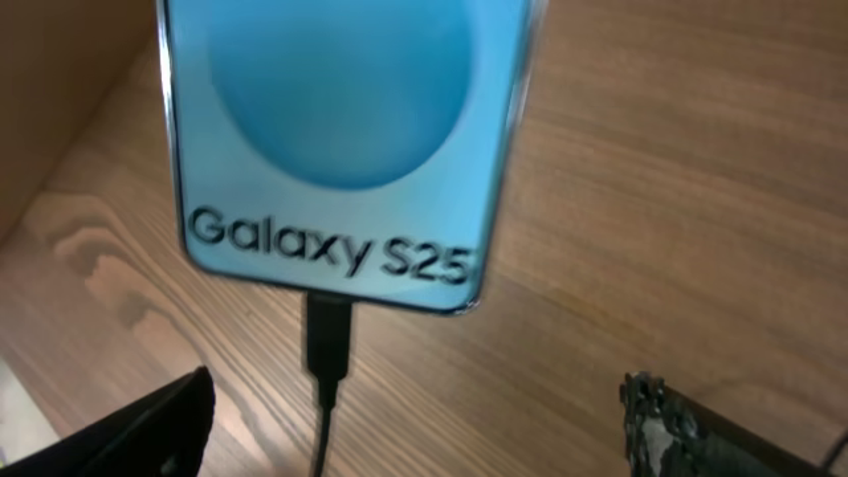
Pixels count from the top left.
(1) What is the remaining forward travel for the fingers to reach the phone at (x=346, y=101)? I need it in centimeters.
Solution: Approx. 1.7 cm.
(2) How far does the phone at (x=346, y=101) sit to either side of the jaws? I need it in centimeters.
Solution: Left by 1.5 cm.
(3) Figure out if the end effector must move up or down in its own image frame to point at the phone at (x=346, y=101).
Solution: Up.
